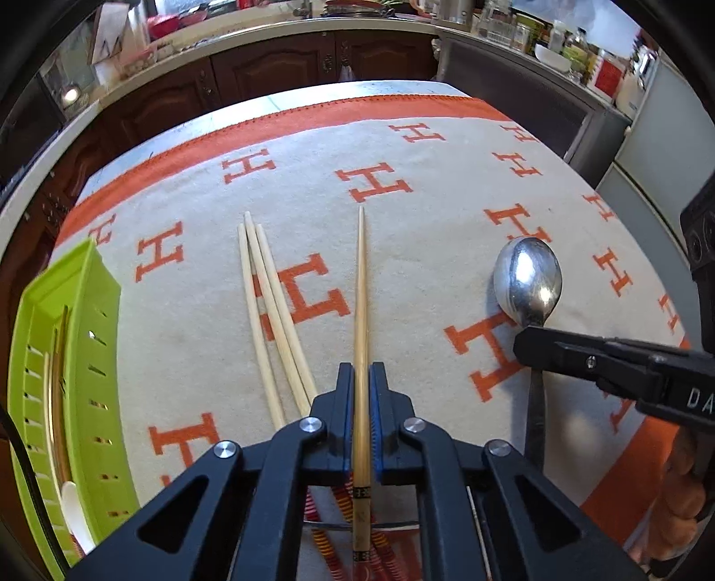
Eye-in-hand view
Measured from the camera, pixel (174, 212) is 18.5 cm away.
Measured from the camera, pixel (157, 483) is 9.5 cm away.
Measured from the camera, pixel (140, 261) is 16.2 cm away.
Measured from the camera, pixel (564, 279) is 16.1 cm away.
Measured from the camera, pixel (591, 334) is 14.0 cm away.
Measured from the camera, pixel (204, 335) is 13.8 cm away.
